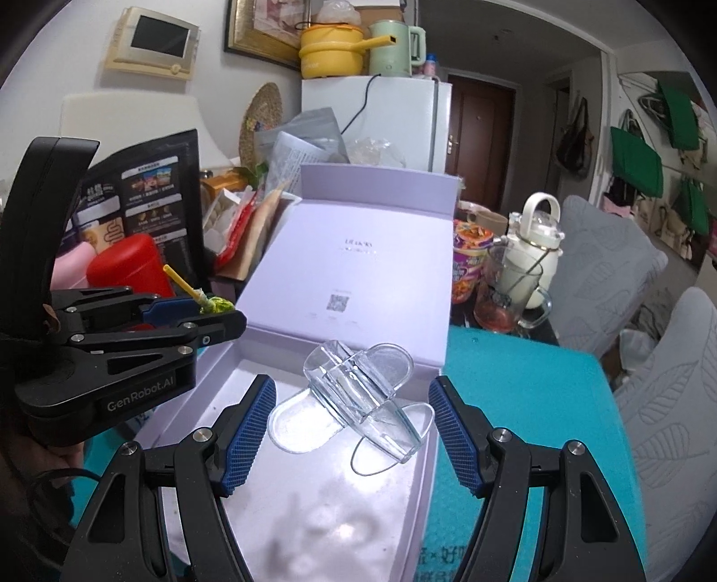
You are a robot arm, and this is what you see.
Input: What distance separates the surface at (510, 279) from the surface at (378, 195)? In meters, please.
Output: 0.21
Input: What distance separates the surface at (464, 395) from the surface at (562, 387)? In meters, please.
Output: 0.14
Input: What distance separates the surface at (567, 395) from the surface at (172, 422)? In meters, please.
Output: 0.42
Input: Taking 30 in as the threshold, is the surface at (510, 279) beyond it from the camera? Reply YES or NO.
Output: NO
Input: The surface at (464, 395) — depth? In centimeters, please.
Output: 26
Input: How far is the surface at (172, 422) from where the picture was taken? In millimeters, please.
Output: 193
